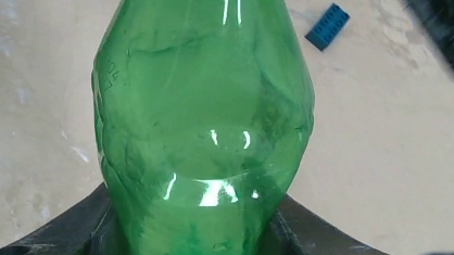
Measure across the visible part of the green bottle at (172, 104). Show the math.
Actual span ~ 5.0 cm
Edge pixels: (95, 104), (313, 104)
Span in the image = 313 - 95 = 218 px
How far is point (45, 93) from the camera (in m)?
0.467
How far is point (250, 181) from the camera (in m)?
0.093
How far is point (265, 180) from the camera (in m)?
0.095
